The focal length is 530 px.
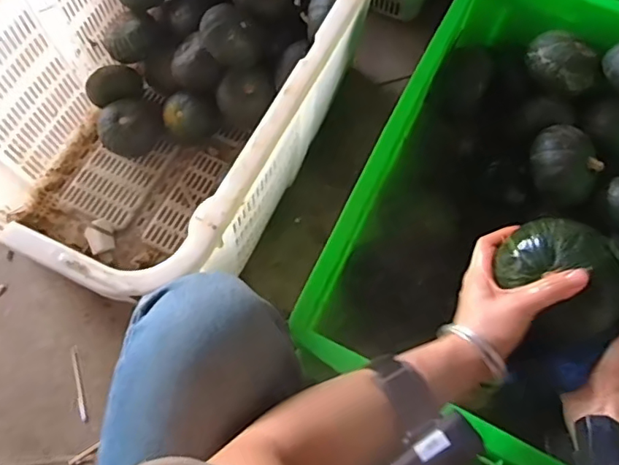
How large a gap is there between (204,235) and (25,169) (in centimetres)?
51.4

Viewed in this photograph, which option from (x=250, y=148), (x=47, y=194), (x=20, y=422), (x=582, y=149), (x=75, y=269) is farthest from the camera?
(x=47, y=194)

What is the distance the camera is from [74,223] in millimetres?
870

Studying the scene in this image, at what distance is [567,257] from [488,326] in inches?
3.48

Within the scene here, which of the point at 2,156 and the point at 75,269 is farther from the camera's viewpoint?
the point at 2,156

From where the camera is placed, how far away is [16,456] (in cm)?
74.8

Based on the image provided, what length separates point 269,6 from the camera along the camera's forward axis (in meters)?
0.798

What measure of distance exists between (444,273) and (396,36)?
1.863 feet

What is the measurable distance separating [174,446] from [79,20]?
0.725 meters

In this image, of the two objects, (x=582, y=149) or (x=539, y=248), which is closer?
(x=539, y=248)

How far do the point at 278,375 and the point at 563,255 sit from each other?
0.844 feet

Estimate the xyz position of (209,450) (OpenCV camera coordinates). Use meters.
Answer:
(-0.072, 0.152, 0.392)

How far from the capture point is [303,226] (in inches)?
35.20

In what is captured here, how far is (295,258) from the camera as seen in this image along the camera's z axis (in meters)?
0.880

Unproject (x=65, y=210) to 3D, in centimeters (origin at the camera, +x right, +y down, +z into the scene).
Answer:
(-40.7, -3.9, 87.3)

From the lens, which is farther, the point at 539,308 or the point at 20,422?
the point at 20,422

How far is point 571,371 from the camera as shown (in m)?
0.448

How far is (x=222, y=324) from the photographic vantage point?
1.313 feet

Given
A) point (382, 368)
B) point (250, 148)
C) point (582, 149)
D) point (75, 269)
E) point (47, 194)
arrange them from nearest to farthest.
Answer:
point (382, 368)
point (75, 269)
point (250, 148)
point (582, 149)
point (47, 194)

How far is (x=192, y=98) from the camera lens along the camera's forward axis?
33.74 inches

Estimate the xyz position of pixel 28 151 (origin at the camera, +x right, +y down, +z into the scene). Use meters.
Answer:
(-0.460, -0.135, 0.848)

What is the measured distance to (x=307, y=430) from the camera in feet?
1.268

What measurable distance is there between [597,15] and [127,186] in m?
0.758
